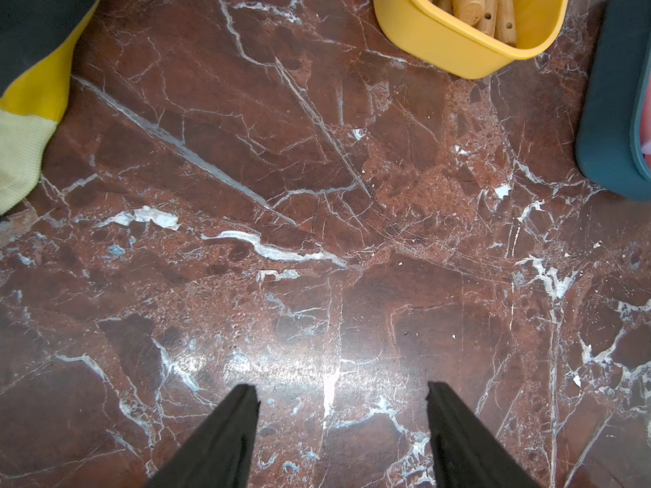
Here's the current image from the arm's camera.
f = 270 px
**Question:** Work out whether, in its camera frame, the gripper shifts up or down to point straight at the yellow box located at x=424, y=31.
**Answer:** up

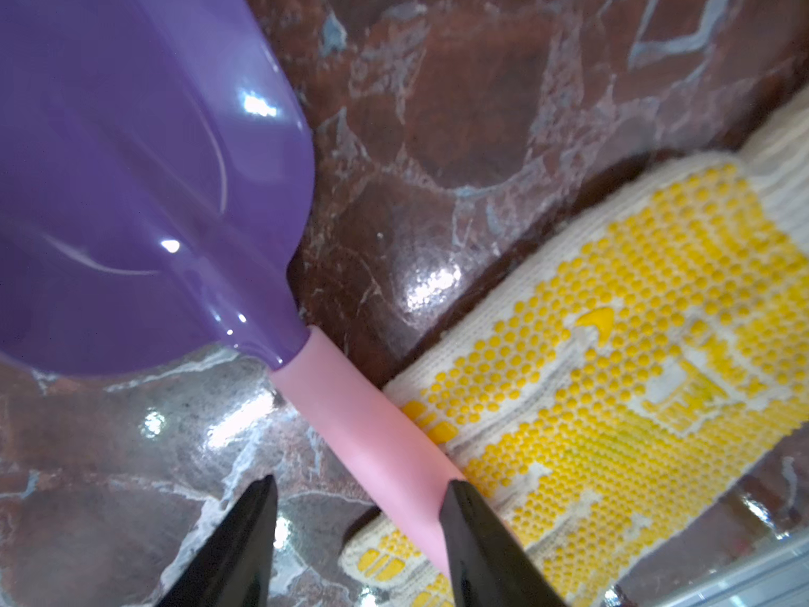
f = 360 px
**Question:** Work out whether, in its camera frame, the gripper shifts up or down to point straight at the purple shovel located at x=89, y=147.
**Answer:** up

